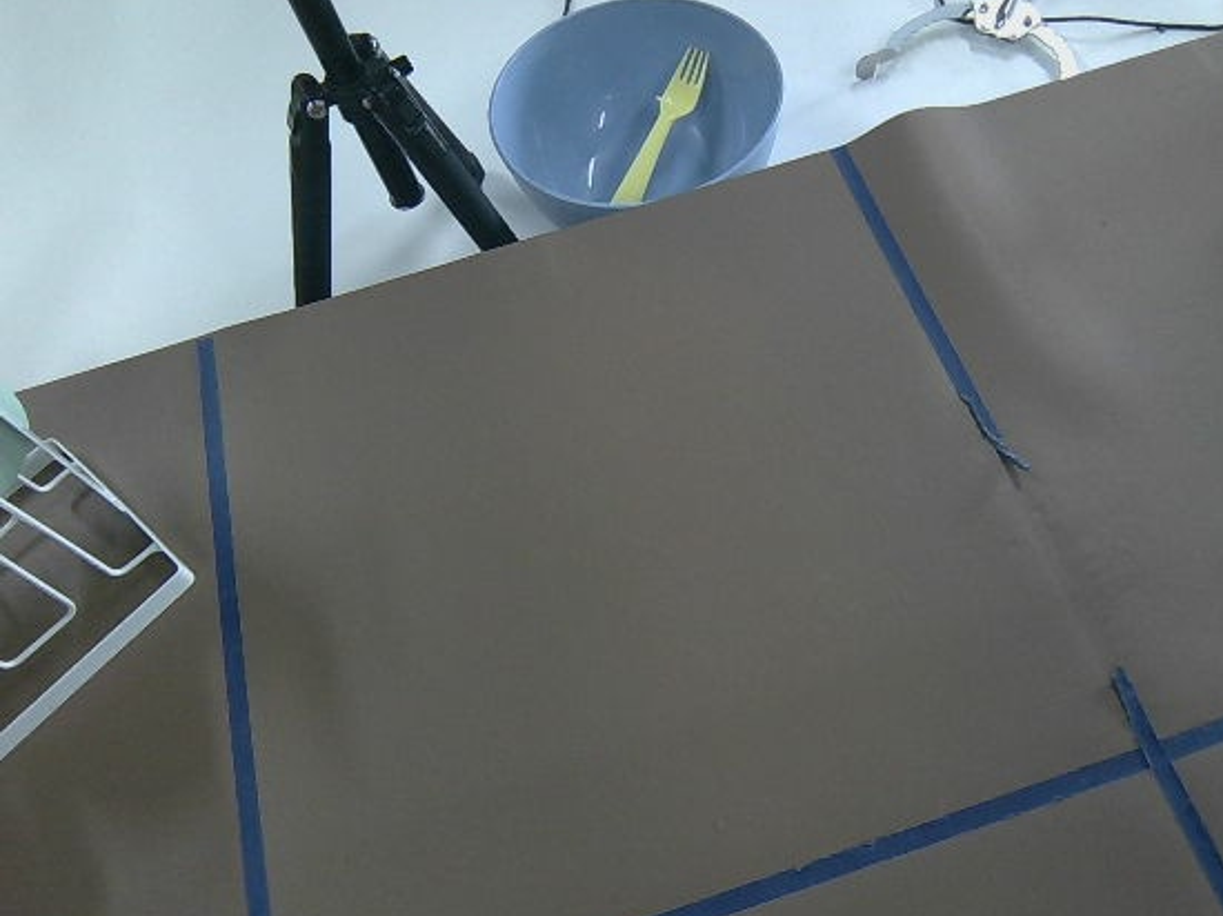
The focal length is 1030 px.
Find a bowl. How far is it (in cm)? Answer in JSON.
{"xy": [574, 92], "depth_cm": 72.5}
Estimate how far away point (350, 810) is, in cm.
47.5
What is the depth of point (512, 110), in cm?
68.6
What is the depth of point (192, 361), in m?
0.60
